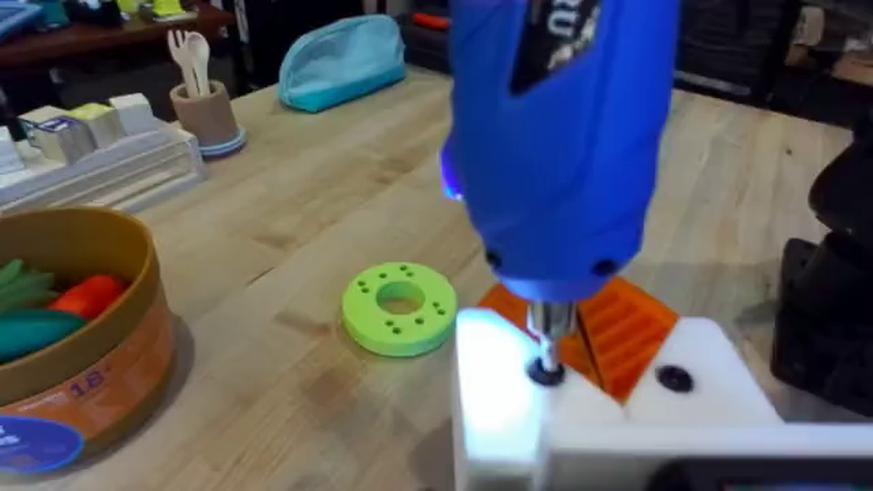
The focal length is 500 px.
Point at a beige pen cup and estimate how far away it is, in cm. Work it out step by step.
Pixel: (205, 113)
Endpoints: (179, 120), (229, 106)
Apparent size = √((229 − 179)² + (120 − 106)²) = 52 px
True size ≈ 5.5 cm
Distance from the camera = focal length × true size ÷ apparent size = 500 × 5.5 ÷ 52 = 52.9 cm
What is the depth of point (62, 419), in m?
0.253
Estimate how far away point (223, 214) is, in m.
0.486
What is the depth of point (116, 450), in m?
0.294
